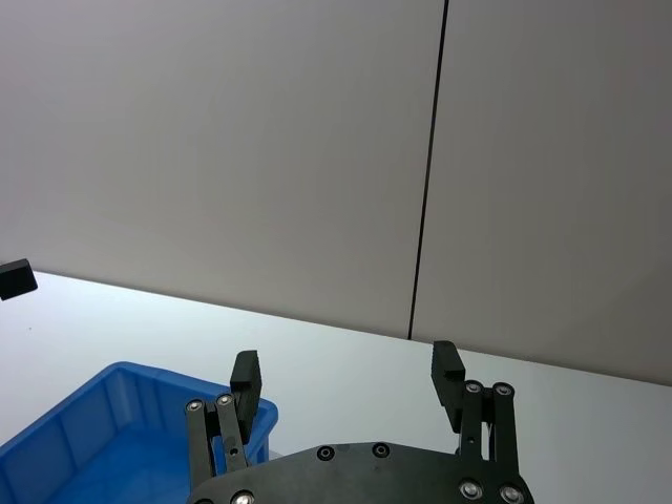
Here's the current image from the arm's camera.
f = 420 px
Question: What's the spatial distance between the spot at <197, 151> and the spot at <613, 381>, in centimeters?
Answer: 61.3

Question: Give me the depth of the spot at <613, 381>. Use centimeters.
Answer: 50.1

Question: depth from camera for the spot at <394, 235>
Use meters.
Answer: 0.533

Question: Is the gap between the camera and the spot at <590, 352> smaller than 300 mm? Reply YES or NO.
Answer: NO

